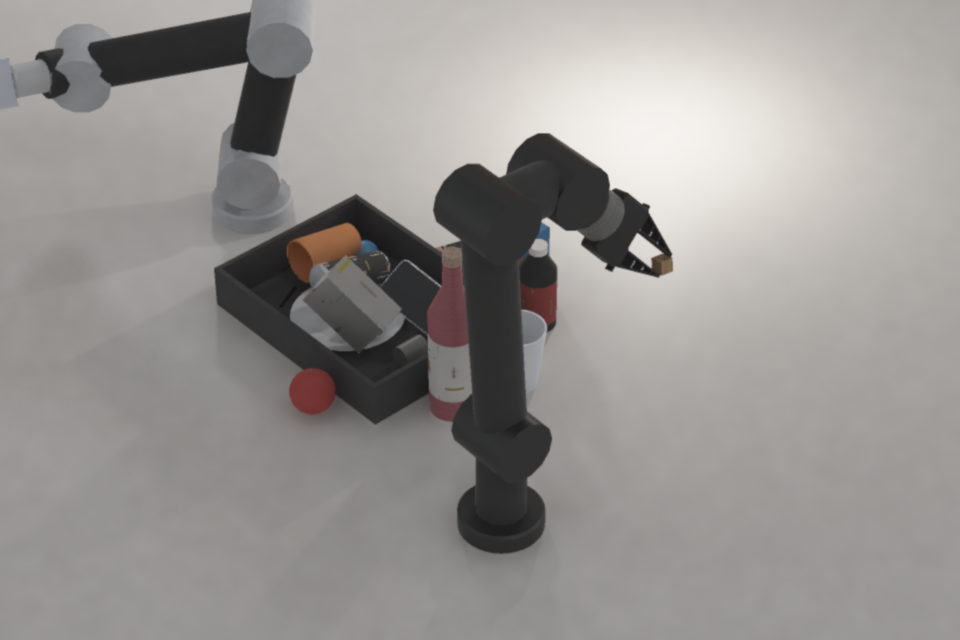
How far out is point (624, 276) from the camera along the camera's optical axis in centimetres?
418.0

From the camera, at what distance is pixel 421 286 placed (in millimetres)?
4067

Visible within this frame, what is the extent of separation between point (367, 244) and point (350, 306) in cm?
25.5

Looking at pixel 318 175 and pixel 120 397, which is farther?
pixel 318 175

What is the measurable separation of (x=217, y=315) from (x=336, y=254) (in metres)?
0.217

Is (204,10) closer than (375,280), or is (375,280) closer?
(375,280)

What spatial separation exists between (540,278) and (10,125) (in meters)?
1.111

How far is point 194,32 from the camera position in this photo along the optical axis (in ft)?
13.558

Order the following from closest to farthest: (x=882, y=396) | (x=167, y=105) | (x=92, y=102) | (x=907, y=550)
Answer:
(x=907, y=550) → (x=882, y=396) → (x=92, y=102) → (x=167, y=105)

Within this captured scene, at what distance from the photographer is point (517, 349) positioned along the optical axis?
11.386 ft

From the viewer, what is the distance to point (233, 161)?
4.186 m

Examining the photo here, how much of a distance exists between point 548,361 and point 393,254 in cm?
36.6

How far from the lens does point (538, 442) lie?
3.584 meters

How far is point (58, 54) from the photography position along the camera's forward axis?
4.235 meters

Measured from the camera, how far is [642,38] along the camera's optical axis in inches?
186.49

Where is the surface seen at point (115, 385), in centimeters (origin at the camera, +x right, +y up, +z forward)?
(-57.3, -10.3, 396.8)

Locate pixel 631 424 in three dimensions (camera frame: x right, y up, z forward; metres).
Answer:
(0.234, -0.161, 3.895)

